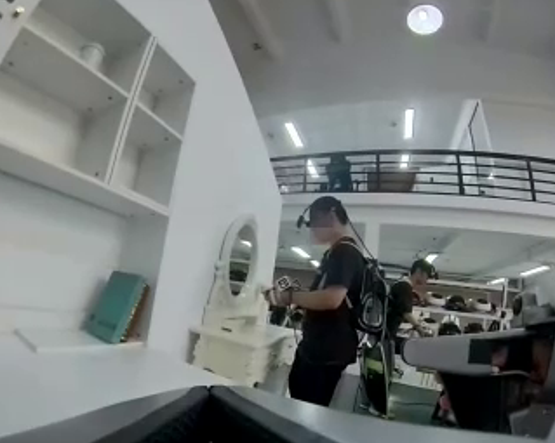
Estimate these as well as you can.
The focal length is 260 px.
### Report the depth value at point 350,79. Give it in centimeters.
492.5 centimeters.

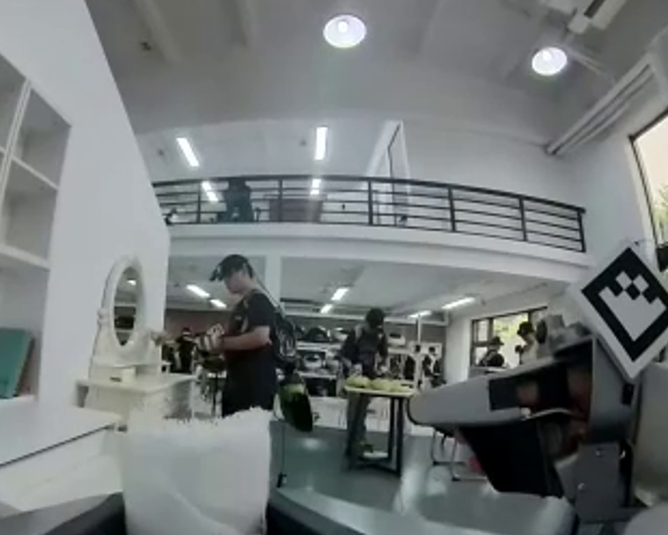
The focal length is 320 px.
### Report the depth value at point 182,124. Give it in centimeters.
492.7 centimeters.

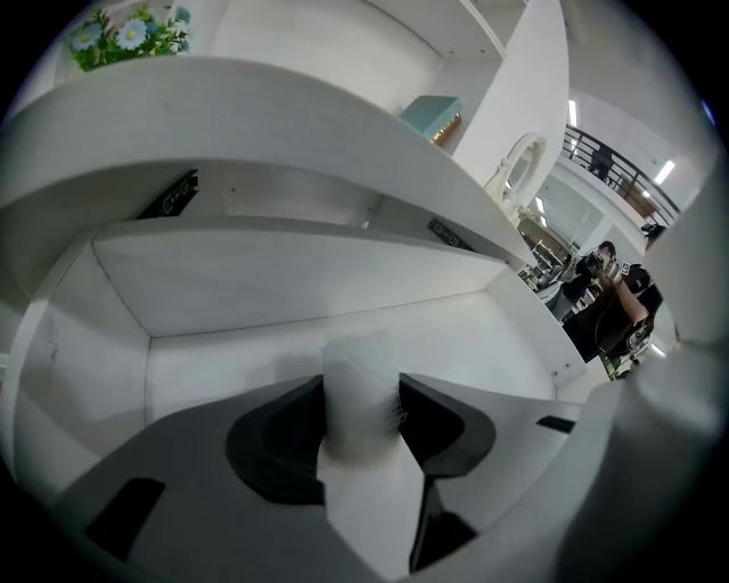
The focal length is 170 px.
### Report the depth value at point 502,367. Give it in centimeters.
19.0 centimeters.

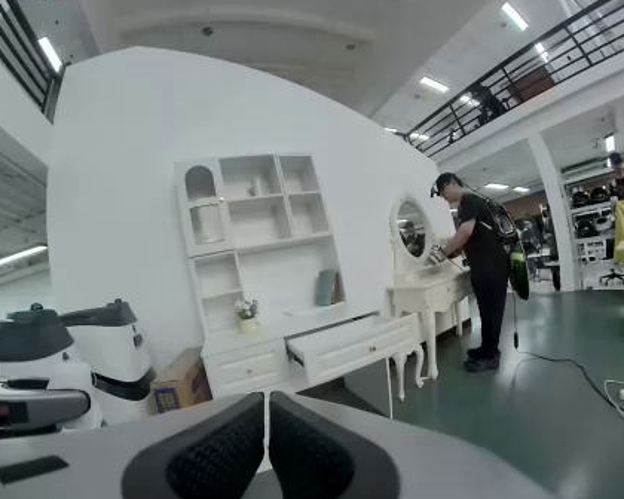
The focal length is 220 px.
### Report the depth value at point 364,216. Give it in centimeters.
207.6 centimeters.

